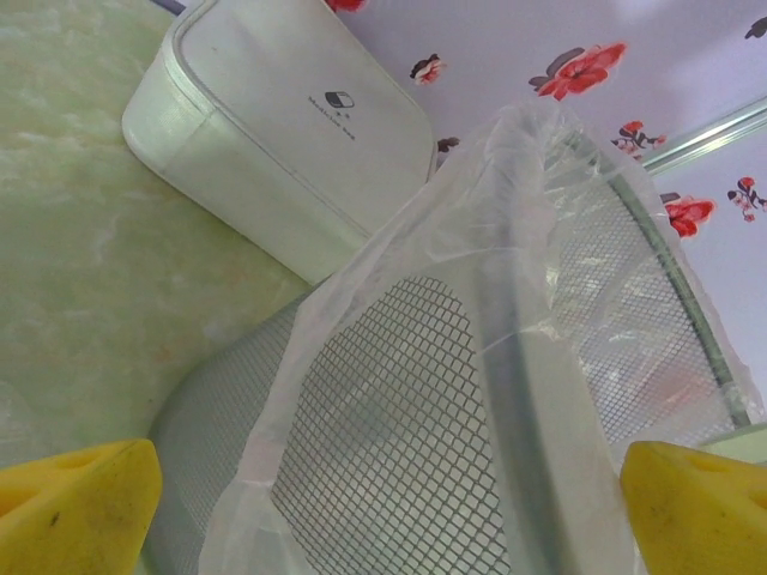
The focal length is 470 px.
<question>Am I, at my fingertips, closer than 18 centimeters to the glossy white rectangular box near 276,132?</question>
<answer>no</answer>
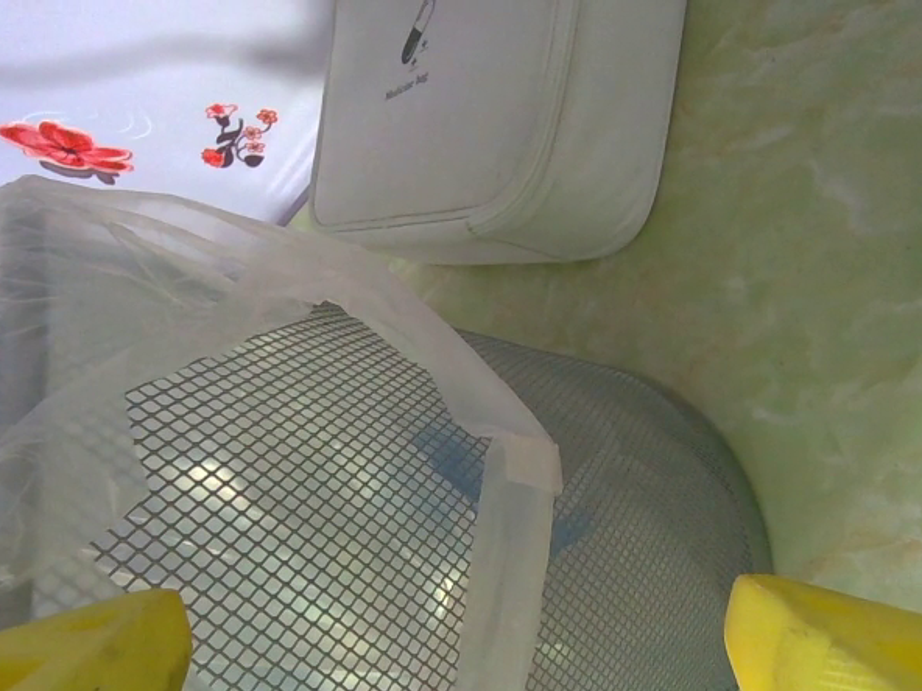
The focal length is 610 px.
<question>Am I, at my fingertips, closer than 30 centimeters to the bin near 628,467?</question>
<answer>yes</answer>
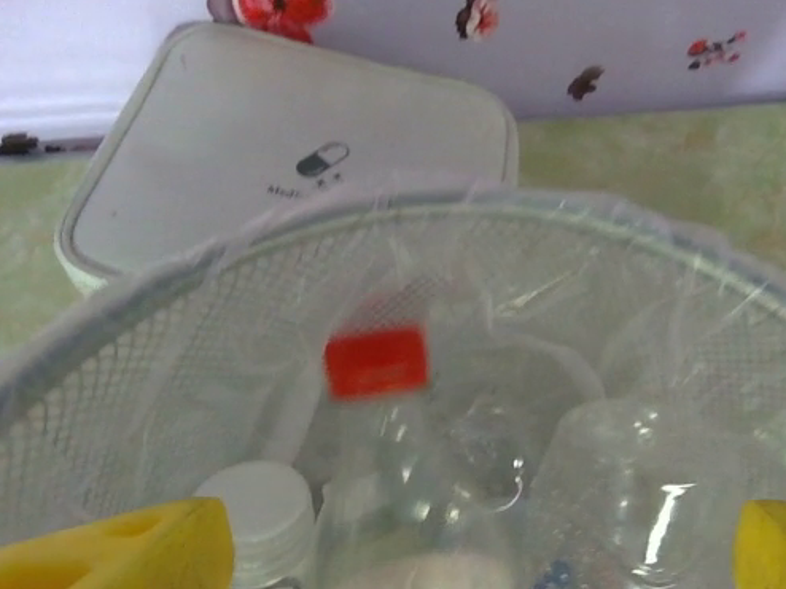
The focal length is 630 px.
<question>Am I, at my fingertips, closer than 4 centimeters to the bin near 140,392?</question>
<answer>no</answer>
